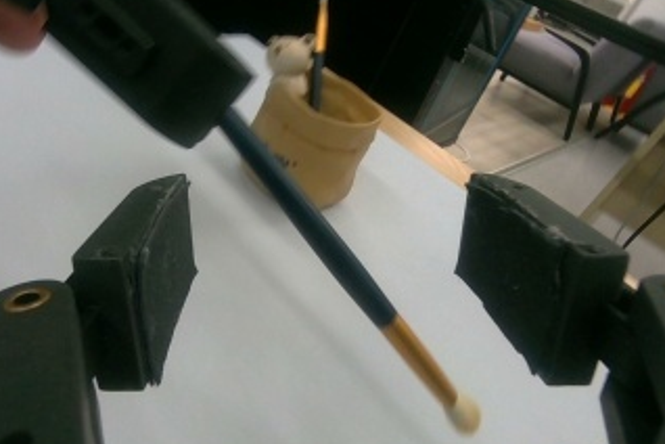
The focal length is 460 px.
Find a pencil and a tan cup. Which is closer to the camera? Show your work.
Pencil: at (320, 49), depth ≈ 31.0 cm
Tan cup: at (320, 141), depth ≈ 28.0 cm
Compare the depths: 28.0 < 31.0
Closer to the camera: tan cup
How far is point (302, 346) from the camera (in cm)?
23.4
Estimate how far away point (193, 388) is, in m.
0.199
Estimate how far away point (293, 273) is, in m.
0.273
